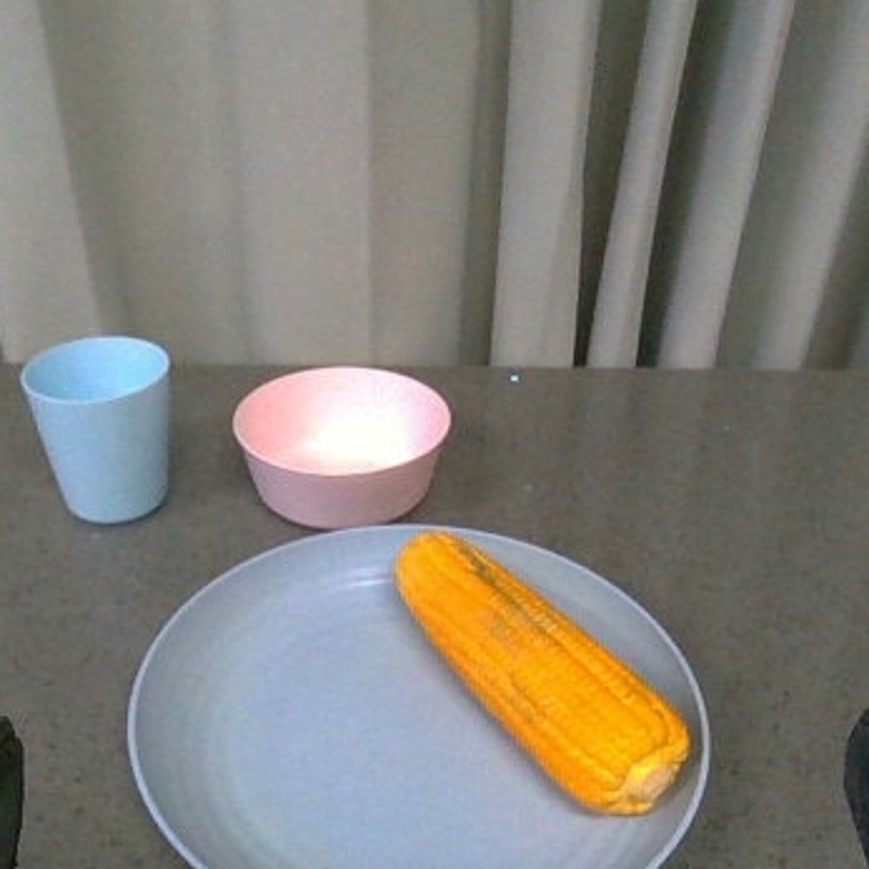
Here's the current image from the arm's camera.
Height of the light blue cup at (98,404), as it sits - 8cm
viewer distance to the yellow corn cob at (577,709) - 37cm
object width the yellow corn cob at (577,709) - 5cm
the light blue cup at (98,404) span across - 6cm
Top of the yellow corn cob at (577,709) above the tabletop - 5cm
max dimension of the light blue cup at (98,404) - 10cm
